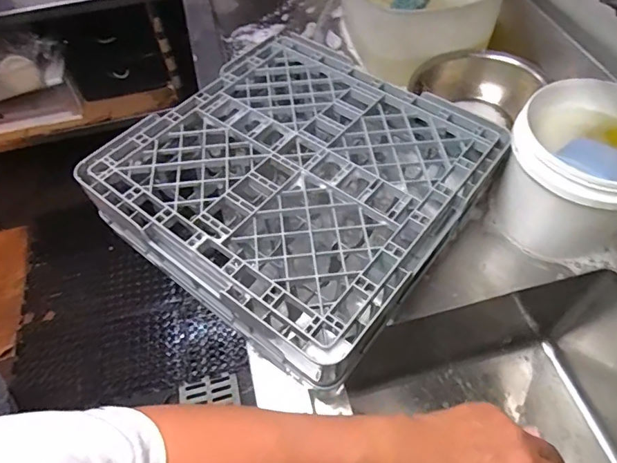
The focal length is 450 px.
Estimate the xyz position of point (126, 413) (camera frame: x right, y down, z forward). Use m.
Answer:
(-0.135, 0.135, 0.335)

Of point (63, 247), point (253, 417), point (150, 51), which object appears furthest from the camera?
point (63, 247)

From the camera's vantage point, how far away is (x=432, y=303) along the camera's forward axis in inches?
28.66

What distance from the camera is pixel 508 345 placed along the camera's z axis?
3.072ft

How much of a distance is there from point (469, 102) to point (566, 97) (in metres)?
0.24

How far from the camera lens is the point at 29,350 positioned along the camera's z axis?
1.59 meters

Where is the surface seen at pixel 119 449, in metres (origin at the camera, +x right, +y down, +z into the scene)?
(-0.130, 0.150, 0.311)

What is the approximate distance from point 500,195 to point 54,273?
65.00 inches

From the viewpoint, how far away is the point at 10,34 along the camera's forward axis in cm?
128.0

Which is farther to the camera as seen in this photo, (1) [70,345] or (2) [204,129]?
(1) [70,345]

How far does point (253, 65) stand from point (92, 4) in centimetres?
76.4

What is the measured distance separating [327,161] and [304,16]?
25.30 inches

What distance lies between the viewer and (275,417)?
0.38m

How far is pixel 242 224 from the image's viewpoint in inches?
24.92

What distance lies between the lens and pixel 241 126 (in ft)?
2.46

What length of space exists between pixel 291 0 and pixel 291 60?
1.492ft

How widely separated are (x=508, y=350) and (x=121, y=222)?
2.596 ft

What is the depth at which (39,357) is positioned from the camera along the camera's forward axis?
5.171ft

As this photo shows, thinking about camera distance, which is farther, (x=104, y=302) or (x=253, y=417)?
(x=104, y=302)

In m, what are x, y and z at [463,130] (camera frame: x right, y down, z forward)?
(0.248, -0.161, 0.726)

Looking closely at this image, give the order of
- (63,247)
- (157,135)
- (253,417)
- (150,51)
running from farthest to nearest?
(63,247)
(150,51)
(157,135)
(253,417)

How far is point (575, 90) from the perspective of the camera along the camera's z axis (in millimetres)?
701

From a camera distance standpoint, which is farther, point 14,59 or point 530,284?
point 14,59
